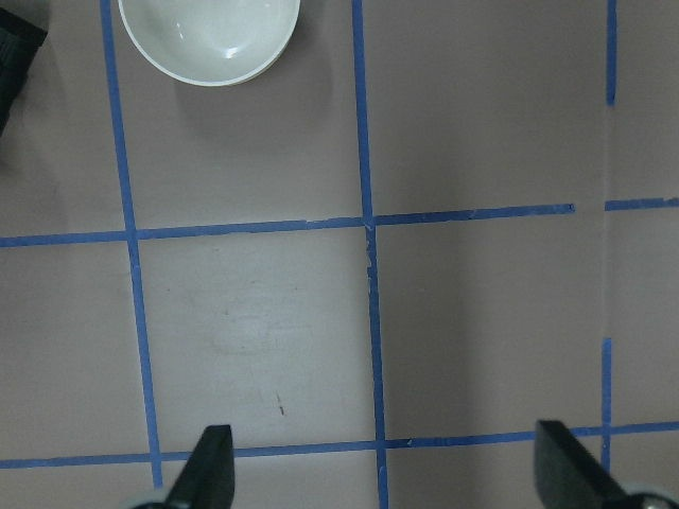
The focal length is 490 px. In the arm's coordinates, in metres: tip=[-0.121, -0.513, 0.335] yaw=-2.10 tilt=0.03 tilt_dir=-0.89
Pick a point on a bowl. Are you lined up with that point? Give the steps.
Bowl: at (208, 42)
Where the gripper would land: (353, 284)
Offset right in the picture ≈ -0.136 m
Offset up in the picture ≈ 0.239 m
Picture right, in the arm's axes = (cos(yaw), sin(yaw)) = (cos(-2.10), sin(-2.10)) = (-0.505, -0.863)
Picture up, in the arm's axes = (-sin(yaw), cos(yaw)) = (0.863, -0.505)
Move = offset right * picture right + offset up * picture up = -0.136 * (-0.505, -0.863) + 0.239 * (0.863, -0.505) = (0.275, -0.003) m
New position = tip + move = (-0.121, -0.513) + (0.275, -0.003) = (0.154, -0.516) m
Distance to move = sqrt(0.275^2 + (-0.003)^2) = 0.275 m
Lined up (within 0.02 m)? 0.275 >= 0.02, so no
